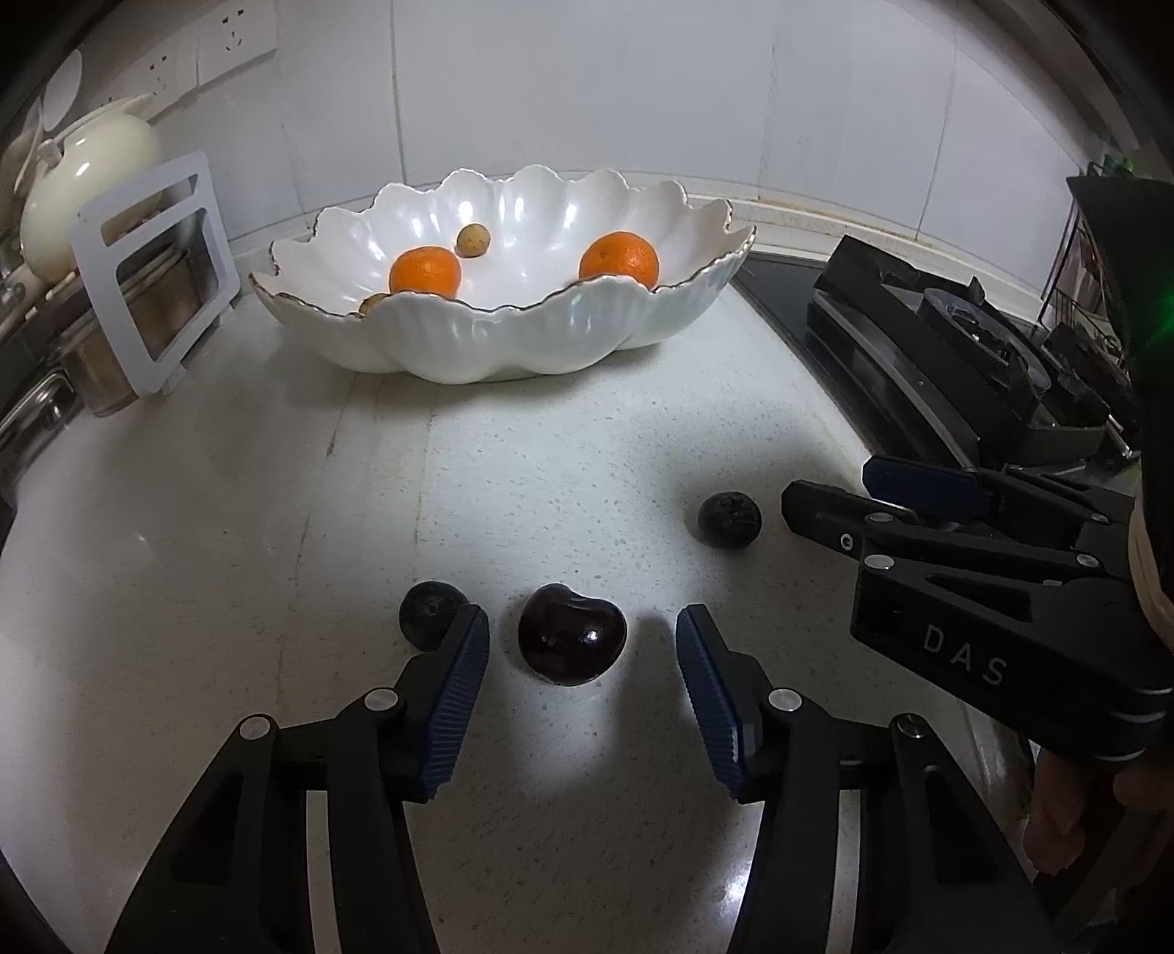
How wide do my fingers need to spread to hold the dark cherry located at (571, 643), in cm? About 2.8cm.
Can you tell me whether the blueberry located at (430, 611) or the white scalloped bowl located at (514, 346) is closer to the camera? The blueberry, it seems.
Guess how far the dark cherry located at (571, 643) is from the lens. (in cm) The dark cherry located at (571, 643) sits about 11.1cm away.
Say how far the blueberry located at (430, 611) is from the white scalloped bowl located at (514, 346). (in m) Approximately 0.097m.
